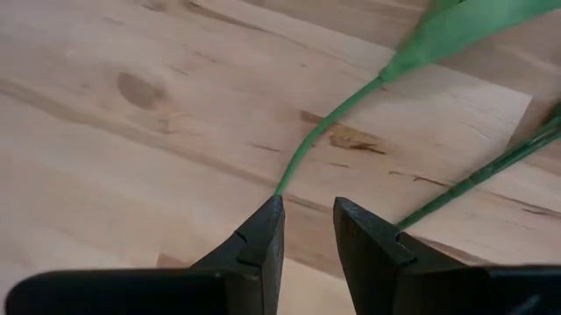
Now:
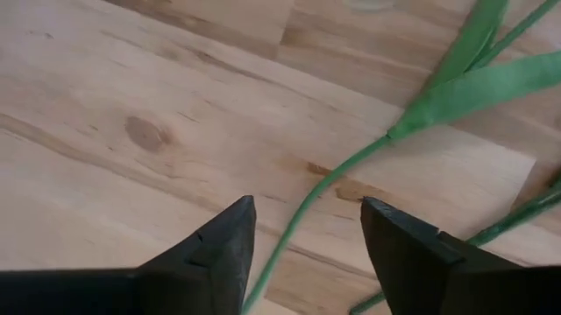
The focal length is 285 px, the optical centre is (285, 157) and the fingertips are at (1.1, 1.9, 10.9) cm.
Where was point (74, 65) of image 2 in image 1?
[64, 22]
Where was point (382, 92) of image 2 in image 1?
[375, 34]
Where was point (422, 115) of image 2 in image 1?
[414, 54]
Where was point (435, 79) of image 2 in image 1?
[428, 15]
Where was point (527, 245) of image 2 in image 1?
[521, 184]
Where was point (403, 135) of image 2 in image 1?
[395, 77]
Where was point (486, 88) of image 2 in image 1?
[479, 19]
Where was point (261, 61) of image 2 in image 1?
[250, 8]
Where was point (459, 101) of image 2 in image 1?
[452, 36]
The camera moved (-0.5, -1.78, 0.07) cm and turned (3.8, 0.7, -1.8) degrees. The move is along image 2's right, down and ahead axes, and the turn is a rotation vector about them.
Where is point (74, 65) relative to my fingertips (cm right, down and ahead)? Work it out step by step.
Match in image 1: (64, 22)
Lens distortion: small
Corrected for the turn = (64, 22) rotated by (-3.8, -0.7, 1.8) degrees = (69, 37)
Shift in y = 37 - 65 = -28 px
Pixels from centre = 37 - 157 = -120 px
Depth = (focal length · move down - pixels from centre · move ahead) / shift = (285 · (-1.78) - (-120) · 0.07) / (-28) = (-507.3 - (-8.4)) / (-28) = -498.9 / (-28) = 17.8 cm
Right of the camera ≈ -13.4 cm
Down from the camera ≈ -5.9 cm
Offset = (right, down, depth) - fingertips = (-13.4, -5.9, 17.8) - (1.1, 1.9, 10.9) = (-14.5, -7.8, 6.9) cm
Between the fingers? no
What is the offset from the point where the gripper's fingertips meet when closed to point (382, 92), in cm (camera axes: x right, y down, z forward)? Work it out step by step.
Match in image 1: (375, 34)
Lens distortion: small
Corrected for the turn = (375, 34) rotated by (-3.8, -0.7, 1.8) degrees = (372, 59)
Shift in y = 59 - 92 = -33 px
Pixels from centre = 59 - 157 = -98 px
Depth = (focal length · move down - pixels from centre · move ahead) / shift = (285 · (-1.78) - (-98) · 0.07) / (-33) = (-507.3 - (-6.86)) / (-33) = -500.44 / (-33) = 15.2 cm
Right of the camera = (x - centre x) · depth / focal length = (382 - 285) · 15.2 / 285 = 5.2 cm
Down from the camera = (y - centre y) · depth / focal length = (92 - 157) · 15.2 / 285 = -3.5 cm
Offset = (right, down, depth) - fingertips = (5.2, -3.5, 15.2) - (1.1, 1.9, 10.9) = (4.1, -5.4, 4.3) cm
Between the fingers? no
